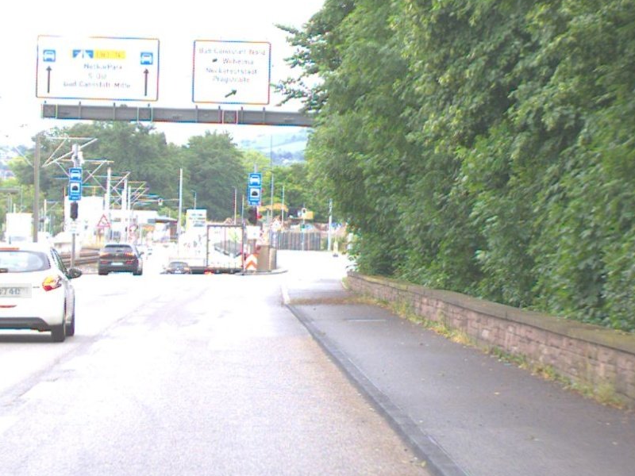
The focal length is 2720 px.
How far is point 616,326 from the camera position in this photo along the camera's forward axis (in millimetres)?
25551

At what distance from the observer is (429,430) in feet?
67.4

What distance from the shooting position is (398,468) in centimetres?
1794

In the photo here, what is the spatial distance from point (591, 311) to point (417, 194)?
30367 mm

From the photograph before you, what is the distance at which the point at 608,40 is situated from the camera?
27.0 m

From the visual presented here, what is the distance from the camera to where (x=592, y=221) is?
29.6 m

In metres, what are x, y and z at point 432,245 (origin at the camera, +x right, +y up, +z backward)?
(2.48, -0.17, -58.97)

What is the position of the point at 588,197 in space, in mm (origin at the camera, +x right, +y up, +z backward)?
(3333, 491, -33583)

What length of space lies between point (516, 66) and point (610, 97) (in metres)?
5.46

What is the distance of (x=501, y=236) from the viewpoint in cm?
4955

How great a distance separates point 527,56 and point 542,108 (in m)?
0.82

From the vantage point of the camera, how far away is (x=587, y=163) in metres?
33.0

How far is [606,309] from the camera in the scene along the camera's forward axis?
94.9 feet

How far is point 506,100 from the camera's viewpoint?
34.1m

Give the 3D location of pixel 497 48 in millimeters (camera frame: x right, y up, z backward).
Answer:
(2261, 2364, -34253)

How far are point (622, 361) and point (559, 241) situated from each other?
429 inches
